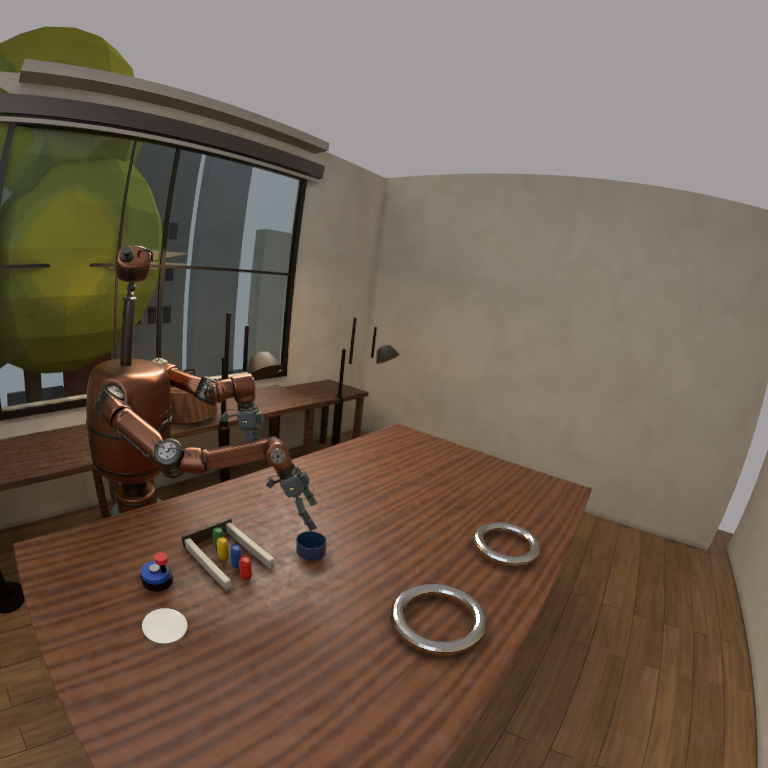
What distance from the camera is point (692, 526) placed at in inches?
101.05

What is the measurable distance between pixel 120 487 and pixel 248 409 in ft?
3.02

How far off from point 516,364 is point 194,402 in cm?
272.5

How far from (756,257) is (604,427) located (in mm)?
2047

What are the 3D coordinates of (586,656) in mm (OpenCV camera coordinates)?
(1113, 1498, 1583)

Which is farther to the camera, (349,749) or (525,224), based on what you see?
(525,224)

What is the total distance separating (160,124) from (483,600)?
3258 millimetres

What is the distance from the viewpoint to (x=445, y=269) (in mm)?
3790

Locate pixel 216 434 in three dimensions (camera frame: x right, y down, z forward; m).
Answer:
(-1.445, 0.436, 3.148)

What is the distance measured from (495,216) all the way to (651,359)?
1.93 m

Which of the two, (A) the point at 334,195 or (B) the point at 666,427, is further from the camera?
(A) the point at 334,195

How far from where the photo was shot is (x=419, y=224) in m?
3.89

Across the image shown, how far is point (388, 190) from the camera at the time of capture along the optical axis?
405.6cm

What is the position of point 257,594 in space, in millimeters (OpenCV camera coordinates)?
(-401, 668, 1074)

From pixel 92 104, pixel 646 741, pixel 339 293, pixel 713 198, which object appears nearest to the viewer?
pixel 646 741

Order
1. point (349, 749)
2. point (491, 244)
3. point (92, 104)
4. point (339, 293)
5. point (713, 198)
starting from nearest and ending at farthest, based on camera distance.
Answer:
point (349, 749) → point (92, 104) → point (713, 198) → point (491, 244) → point (339, 293)

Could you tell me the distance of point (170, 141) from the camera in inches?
81.89

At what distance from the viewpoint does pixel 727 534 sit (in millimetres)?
2671

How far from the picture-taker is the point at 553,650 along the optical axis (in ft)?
5.43

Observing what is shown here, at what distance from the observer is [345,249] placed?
3871mm

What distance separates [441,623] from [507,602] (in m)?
0.27

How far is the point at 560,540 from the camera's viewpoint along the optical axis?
5.046ft

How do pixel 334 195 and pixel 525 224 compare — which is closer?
pixel 525 224
